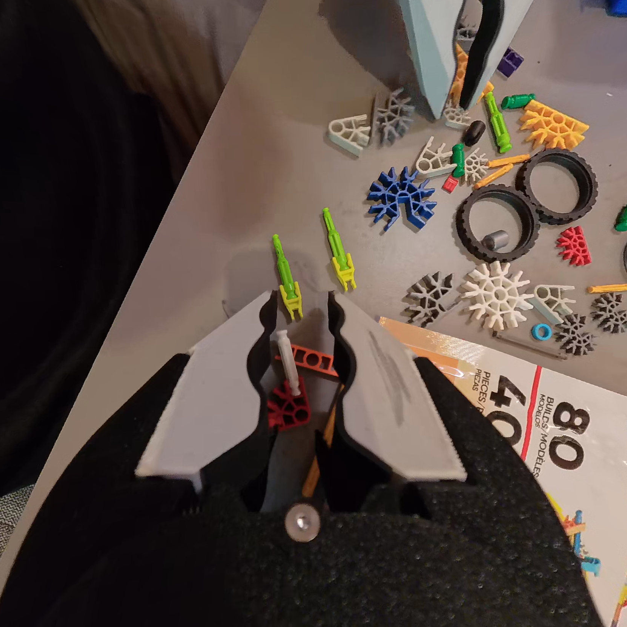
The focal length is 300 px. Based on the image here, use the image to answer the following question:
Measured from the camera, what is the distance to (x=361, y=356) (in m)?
0.095

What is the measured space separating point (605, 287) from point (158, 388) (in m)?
0.230

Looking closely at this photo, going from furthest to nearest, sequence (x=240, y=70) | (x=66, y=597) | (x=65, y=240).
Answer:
(x=240, y=70) → (x=65, y=240) → (x=66, y=597)

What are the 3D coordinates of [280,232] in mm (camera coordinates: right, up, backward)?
(-19, 44, -172)

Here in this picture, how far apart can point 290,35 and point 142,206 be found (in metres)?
0.138

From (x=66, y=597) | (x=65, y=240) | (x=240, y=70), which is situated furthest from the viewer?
(x=240, y=70)

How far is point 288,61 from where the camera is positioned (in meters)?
0.191

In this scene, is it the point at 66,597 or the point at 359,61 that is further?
the point at 359,61

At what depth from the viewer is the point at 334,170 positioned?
0.593ft

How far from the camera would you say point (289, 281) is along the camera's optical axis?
0.527 feet

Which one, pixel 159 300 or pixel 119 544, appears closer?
pixel 119 544

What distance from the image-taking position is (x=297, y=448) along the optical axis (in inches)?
5.99

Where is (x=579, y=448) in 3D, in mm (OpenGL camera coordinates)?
(132, -68, -153)

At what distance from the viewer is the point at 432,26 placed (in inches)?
5.87

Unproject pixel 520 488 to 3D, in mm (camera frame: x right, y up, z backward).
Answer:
(41, -35, -60)

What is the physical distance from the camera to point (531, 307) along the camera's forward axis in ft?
0.554

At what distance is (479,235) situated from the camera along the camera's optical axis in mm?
181

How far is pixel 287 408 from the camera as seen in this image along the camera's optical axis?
152 millimetres

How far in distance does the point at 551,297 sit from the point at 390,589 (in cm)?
18.1

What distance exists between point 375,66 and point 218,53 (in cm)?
17.8

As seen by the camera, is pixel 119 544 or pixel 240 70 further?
pixel 240 70

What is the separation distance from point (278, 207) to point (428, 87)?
4.03 inches

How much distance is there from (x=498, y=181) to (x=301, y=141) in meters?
0.118
